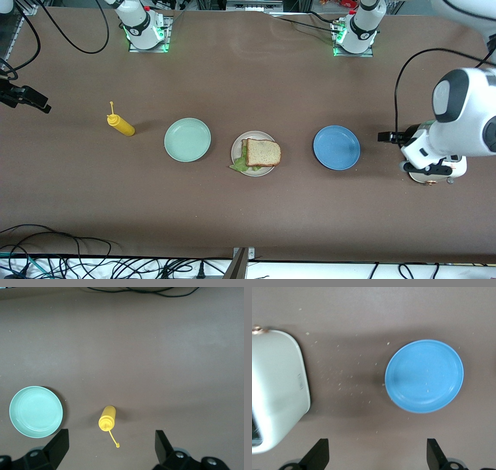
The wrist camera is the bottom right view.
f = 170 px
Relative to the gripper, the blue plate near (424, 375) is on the right.
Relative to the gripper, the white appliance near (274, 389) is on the left.
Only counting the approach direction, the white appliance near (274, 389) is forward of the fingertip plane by 147mm.
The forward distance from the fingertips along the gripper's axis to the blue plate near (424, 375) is 279mm.
